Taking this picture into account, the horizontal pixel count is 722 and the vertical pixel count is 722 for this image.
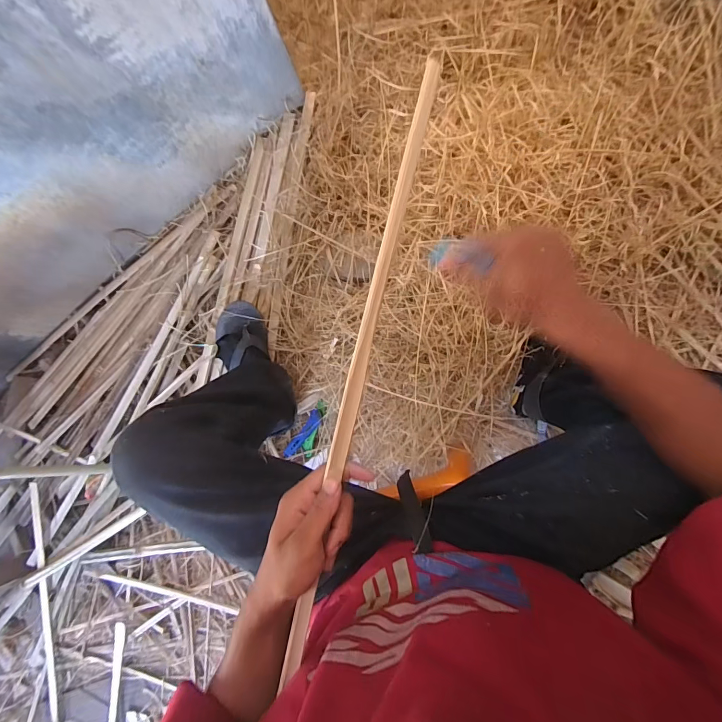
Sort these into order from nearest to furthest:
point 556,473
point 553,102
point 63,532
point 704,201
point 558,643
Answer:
point 558,643, point 556,473, point 553,102, point 704,201, point 63,532

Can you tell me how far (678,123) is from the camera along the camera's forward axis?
0.69 m

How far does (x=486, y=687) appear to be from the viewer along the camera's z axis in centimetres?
23.3

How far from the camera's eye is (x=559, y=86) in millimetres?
630

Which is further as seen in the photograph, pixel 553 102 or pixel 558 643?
pixel 553 102

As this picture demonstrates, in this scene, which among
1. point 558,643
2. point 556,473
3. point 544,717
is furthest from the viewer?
point 556,473

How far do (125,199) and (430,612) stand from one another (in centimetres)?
92.2

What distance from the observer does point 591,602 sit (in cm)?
30.1

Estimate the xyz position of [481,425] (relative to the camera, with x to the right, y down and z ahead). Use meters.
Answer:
(0.255, 0.136, 0.808)

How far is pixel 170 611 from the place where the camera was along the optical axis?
2.981 feet

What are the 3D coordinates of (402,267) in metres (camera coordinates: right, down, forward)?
(0.081, -0.185, 0.758)

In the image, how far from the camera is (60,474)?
0.91m

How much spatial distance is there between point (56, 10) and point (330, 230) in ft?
1.67

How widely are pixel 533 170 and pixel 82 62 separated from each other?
71.9 cm

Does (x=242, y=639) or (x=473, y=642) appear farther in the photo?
(x=242, y=639)

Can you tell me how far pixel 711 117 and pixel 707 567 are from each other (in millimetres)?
826

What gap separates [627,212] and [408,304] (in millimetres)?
422

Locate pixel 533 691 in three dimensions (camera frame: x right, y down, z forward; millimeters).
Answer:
(101, 193, 223)

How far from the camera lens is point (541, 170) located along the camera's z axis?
633mm

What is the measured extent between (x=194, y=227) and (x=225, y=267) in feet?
0.41

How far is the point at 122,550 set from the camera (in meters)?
0.92

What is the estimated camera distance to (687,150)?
703 mm

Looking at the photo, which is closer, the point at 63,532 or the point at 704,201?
the point at 704,201
